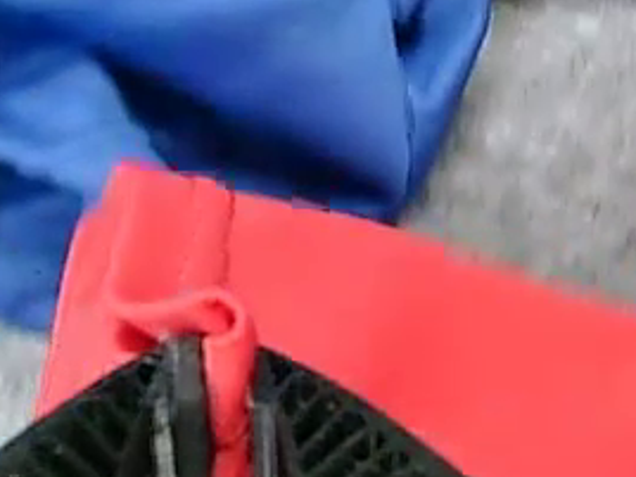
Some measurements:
Input: What depth does the camera see the point at (43, 212) at? Roughly is fine.
Output: 205 mm
Input: Measure how far the point at (86, 456) and the point at (302, 191) are from each other. Roughly is fine.
Output: 118 mm
Input: Kindly provide the distance between the point at (425, 8) and the point at (122, 423). Roughly is fine.
Output: 116 mm
Input: Camera-to-point at (86, 456) range? Roughly is fine.
Output: 107 mm
Input: From where the camera sits, does the point at (58, 72) lie nearer than the point at (122, 423)? Return a boolean.
Output: false
